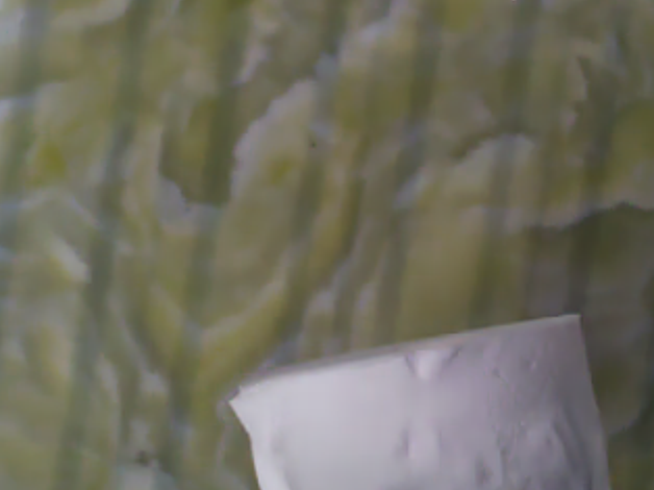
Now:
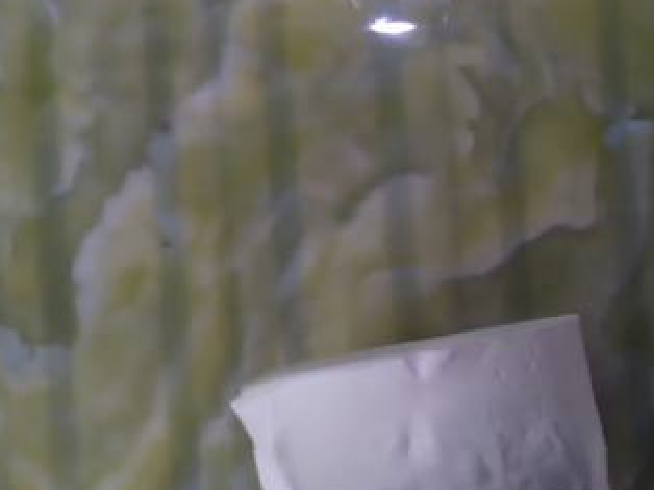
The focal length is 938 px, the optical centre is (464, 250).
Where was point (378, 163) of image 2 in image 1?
[495, 120]
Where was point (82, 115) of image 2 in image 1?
[269, 25]
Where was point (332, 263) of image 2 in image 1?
[442, 191]
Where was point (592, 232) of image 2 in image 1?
[653, 215]
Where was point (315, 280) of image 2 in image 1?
[426, 202]
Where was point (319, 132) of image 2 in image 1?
[456, 83]
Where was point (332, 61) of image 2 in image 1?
[479, 28]
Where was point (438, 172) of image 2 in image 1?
[542, 138]
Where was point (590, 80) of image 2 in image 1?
out of view
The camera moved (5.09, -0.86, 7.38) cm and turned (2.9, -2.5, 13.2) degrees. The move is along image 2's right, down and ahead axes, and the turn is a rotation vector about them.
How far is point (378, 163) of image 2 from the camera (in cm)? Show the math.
Match in image 1: (495, 120)
Lens distortion: small
Corrected for the turn = (495, 120) rotated by (-2.9, 2.5, -13.2) degrees = (510, 159)
Disparity in x = 510 − 378 = 132 px
Pixels from centre = 510 − 464 = 46 px
Depth = (focal length × move right − pixels from centre × move ahead) ÷ disparity = (938 × 5.09 − 46 × 7.38) ÷ 132 = (4774.42 − 339.48) ÷ 132 = 4434.94 ÷ 132 = 33.6 cm
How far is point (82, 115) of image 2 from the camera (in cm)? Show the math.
Match in image 1: (269, 25)
Lens distortion: small
Corrected for the turn = (269, 25) rotated by (-2.9, 2.5, -13.2) degrees = (273, 121)
Disparity in x = 273 − 82 = 191 px
Pixels from centre = 273 − 464 = -191 px
Depth = (focal length × move right − pixels from centre × move ahead) ÷ disparity = (938 × 5.09 − (-191) × 7.38) ÷ 191 = (4774.42 − (-1409.58)) ÷ 191 = 6184 ÷ 191 = 32.4 cm
